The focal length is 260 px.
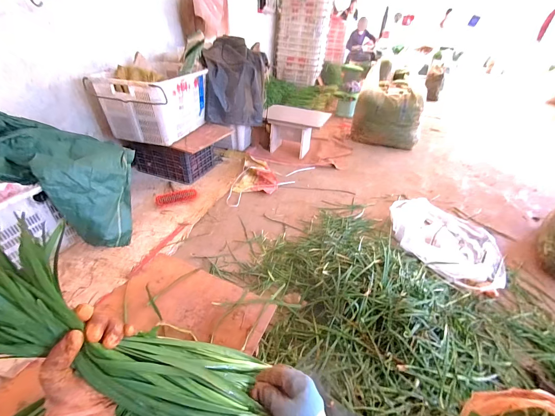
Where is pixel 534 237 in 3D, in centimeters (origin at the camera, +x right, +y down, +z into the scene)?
(123.7, 14.2, 124.6)

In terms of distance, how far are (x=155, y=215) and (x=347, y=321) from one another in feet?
3.49

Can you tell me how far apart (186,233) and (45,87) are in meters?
0.99

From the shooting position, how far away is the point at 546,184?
1.68 meters

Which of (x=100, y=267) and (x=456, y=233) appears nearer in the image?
(x=100, y=267)

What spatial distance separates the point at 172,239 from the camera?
48.94 inches

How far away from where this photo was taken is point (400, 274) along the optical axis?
3.265ft

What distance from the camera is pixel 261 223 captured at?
4.519 ft

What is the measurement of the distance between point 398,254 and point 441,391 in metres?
0.48

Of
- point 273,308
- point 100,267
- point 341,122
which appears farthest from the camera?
point 341,122

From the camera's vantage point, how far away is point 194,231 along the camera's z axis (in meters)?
1.30

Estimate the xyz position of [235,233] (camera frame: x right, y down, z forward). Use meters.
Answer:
(-0.213, 0.128, 1.302)

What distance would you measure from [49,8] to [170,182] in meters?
0.98

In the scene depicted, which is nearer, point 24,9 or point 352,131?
point 24,9

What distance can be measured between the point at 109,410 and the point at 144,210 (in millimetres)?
1225

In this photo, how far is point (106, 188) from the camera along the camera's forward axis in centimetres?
112.7

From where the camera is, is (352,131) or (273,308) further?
(352,131)

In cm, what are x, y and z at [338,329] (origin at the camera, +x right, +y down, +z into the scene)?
(21.0, 42.0, 89.7)

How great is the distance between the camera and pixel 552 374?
0.83m

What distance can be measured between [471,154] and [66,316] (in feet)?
8.17

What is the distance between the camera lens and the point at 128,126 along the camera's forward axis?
55.93 inches

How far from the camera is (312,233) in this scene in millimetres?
1318

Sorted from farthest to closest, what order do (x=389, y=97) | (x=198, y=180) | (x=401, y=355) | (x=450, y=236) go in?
(x=389, y=97), (x=198, y=180), (x=450, y=236), (x=401, y=355)
